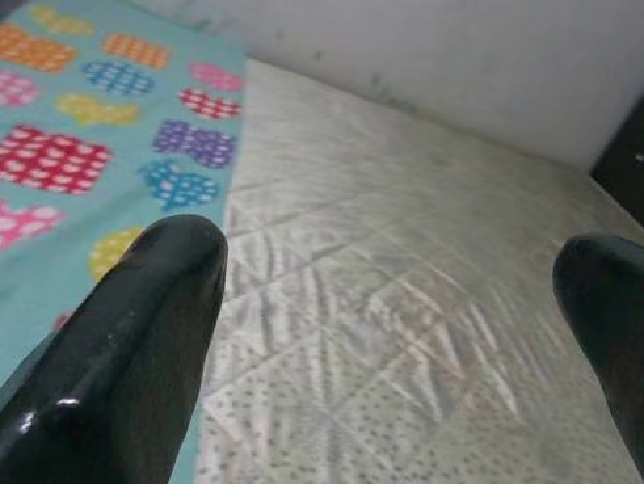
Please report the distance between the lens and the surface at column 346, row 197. Estimated at 40.4 in.
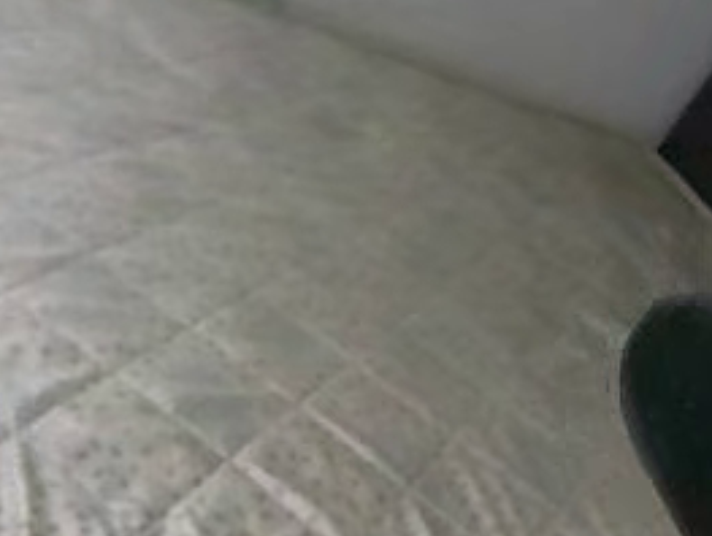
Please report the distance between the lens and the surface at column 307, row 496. Estimated at 28.8 in.
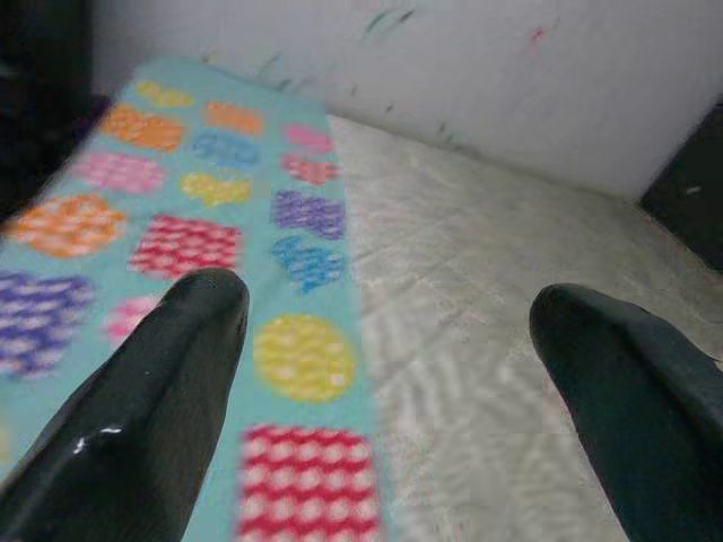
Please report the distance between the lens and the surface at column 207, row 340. Estimated at 3.0 in.
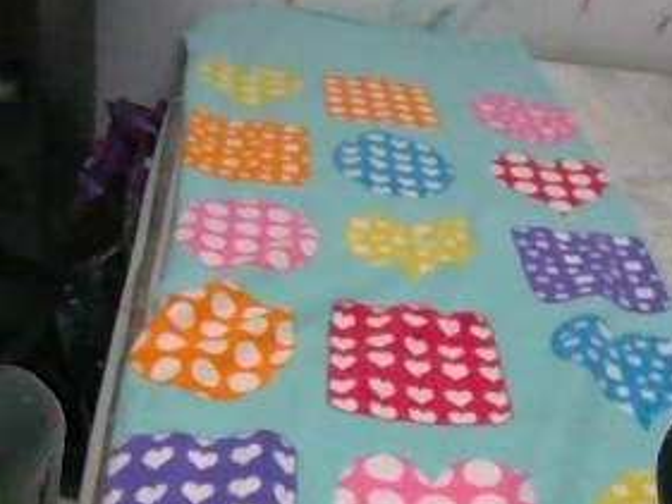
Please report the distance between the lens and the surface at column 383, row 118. Estimated at 44.9 in.
